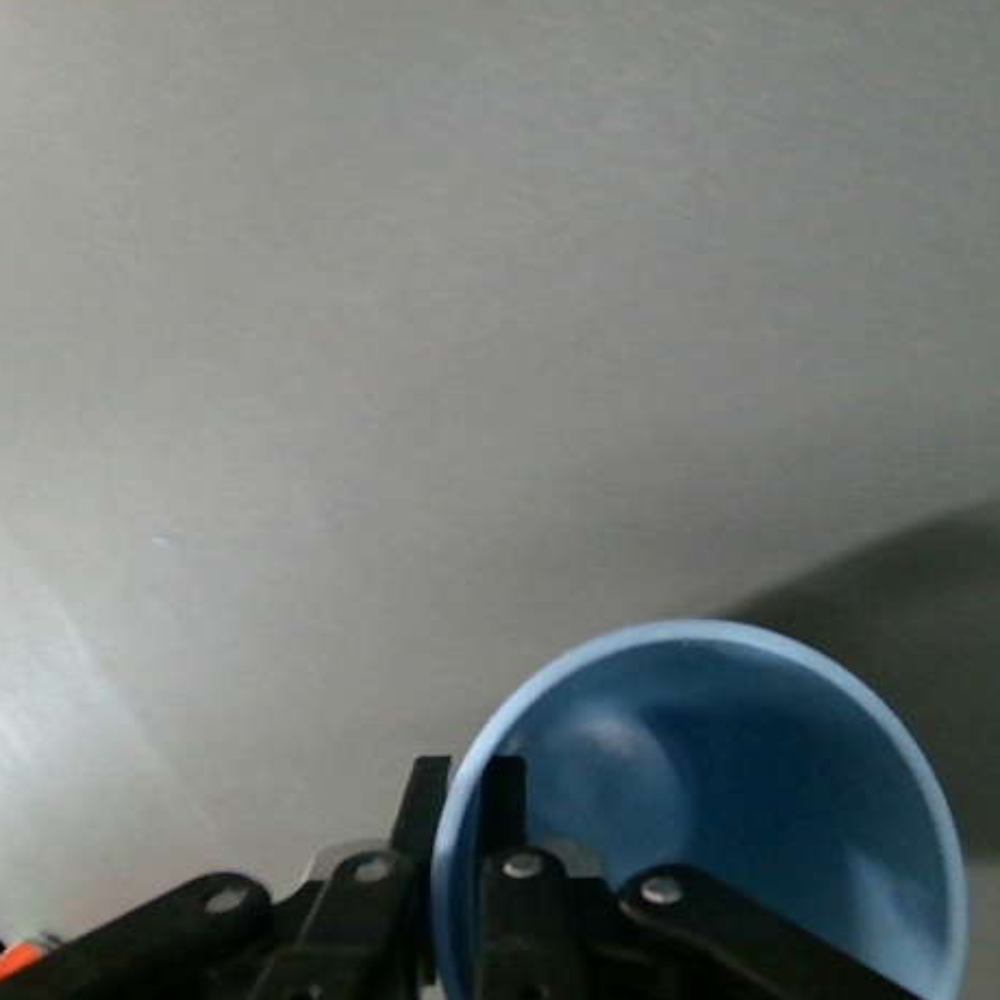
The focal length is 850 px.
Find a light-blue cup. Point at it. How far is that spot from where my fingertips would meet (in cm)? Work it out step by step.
Where the fingertips would meet: at (471, 843), depth: about 16.4 cm
Light-blue cup: at (707, 744), depth: about 19.4 cm
Ahead = object depth - fingertip depth = 19.4 - 16.4 = 3.0 cm
Right of the fingertips: about 5.3 cm
Down from the fingertips: about -1.2 cm
Total distance = sqrt(ahead^2 + right^2 + down^2) = sqrt(3.0^2 + 5.3^2 + (-1.2)^2) = 6.2 cm
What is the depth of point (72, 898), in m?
0.70
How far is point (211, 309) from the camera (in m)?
0.26
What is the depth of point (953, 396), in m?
0.15
